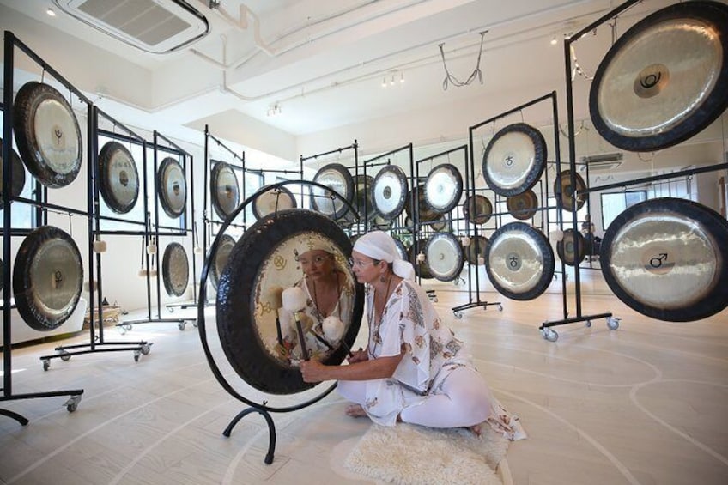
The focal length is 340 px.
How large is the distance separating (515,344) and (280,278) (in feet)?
7.92

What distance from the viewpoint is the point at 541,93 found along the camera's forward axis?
5270 millimetres

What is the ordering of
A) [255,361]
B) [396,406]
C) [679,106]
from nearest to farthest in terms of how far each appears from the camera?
[255,361] < [396,406] < [679,106]

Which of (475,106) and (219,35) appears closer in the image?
(219,35)

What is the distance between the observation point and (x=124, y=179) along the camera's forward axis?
348cm

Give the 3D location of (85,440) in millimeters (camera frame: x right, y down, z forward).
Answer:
(-1323, 942, 1598)

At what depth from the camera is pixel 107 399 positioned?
207cm

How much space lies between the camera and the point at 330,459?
1.37 meters

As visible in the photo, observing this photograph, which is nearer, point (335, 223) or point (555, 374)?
point (335, 223)

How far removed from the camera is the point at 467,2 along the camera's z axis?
2857mm

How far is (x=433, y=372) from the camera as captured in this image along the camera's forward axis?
1.53m

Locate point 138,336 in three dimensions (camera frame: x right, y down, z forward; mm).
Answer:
(-2535, 1053, 3783)

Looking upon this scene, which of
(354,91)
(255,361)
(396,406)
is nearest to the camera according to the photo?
(255,361)

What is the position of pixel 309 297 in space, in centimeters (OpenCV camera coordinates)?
(-24, 24, 146)

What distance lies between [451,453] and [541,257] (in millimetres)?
2579

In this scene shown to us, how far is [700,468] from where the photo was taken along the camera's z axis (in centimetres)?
125

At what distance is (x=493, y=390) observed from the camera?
2.01 metres

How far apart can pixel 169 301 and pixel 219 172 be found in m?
2.85

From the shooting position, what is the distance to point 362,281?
1501mm

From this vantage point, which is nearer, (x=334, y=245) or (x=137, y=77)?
(x=334, y=245)

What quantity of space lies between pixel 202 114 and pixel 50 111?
303 centimetres

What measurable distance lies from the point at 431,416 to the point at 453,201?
12.8 feet

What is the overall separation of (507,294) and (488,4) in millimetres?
2771
